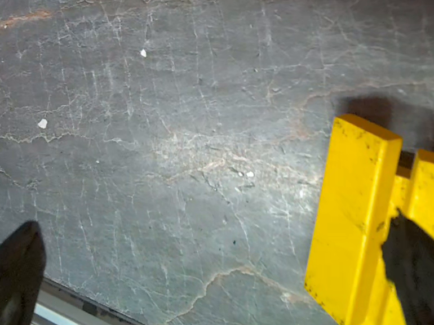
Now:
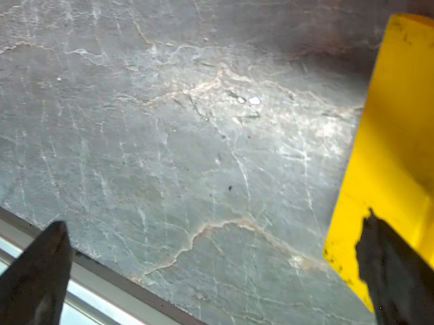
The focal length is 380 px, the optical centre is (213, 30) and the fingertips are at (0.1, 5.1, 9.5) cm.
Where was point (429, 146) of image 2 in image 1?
[361, 203]
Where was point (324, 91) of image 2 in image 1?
[298, 166]
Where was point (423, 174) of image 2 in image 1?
[360, 221]
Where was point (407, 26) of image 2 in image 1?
[343, 124]
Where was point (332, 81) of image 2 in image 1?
[303, 159]
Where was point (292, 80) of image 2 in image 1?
[275, 158]
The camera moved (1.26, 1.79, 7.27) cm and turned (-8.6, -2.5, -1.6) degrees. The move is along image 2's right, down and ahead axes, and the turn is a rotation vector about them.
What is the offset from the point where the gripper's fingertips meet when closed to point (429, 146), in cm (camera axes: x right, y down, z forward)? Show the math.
Match in image 1: (361, 203)
Lens distortion: small
Without the rotation = (361, 203) rotated by (8.6, 2.5, 1.6) degrees = (368, 144)
Disparity in x = 368 − 429 = -61 px
Pixels from centre = 368 − 213 = 155 px
Depth = (focal length × move right − pixels from centre × move ahead) / disparity = (380 × 1.26 − 155 × 7.27) / (-61) = (478.8 − 1126.85) / (-61) = -648.05 / (-61) = 10.6 cm
Right of the camera ≈ 6.0 cm
Down from the camera ≈ 3.1 cm
From the fingertips = (right, down, depth) − fingertips = (6.0, 3.1, 10.6) − (0.1, 5.1, 9.5) = (5.9, -2.0, 1.1) cm
If I closed now, would that point be between the fingertips? no
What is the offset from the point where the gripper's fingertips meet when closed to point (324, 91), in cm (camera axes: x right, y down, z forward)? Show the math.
Match in image 1: (298, 166)
Lens distortion: small, but non-square pixels can throw off triangulation
Depth ≈ 14.4 cm
Right of the camera ≈ 4.2 cm
Down from the camera ≈ 2.1 cm
From the fingertips = (right, down, depth) − fingertips = (4.2, 2.1, 14.4) − (0.1, 5.1, 9.5) = (4.1, -3.0, 4.9) cm
If I closed now, would that point be between the fingertips? no
